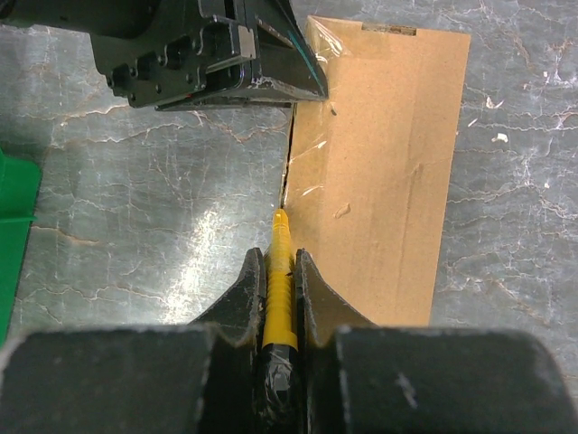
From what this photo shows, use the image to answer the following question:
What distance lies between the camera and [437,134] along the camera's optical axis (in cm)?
19.3

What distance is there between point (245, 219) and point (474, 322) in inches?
7.06

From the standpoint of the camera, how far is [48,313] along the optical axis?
26.0 centimetres

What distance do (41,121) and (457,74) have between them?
279mm

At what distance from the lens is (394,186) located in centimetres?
20.0

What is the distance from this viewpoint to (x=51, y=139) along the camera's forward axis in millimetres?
254

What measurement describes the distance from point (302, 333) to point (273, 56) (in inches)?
4.63

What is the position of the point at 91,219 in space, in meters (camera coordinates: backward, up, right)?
(-0.255, -0.001, -0.143)

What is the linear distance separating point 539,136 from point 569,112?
25 millimetres

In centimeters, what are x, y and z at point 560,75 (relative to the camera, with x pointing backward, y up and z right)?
(-24.0, 9.8, 18.8)

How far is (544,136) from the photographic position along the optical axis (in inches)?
9.55

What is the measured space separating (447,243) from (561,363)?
23.3cm

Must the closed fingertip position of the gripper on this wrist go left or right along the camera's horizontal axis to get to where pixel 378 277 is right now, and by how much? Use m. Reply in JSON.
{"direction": "right", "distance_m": 0.056}

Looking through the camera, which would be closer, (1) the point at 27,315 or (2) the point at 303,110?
(2) the point at 303,110

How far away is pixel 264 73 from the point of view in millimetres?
144

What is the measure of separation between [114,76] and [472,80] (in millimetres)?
226

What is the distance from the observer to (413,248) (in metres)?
0.212

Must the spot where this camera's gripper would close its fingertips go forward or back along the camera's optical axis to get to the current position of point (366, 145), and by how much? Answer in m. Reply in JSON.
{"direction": "forward", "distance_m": 0.047}

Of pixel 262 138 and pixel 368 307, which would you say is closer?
pixel 368 307

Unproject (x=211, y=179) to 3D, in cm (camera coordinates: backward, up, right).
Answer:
(-25.1, 2.7, -5.4)

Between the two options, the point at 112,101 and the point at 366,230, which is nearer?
the point at 366,230

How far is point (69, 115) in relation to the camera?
252 millimetres

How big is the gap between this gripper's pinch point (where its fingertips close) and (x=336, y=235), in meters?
0.065

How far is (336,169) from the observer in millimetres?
200

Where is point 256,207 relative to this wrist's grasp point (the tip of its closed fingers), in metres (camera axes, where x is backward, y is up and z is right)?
(-0.102, 0.025, -0.019)
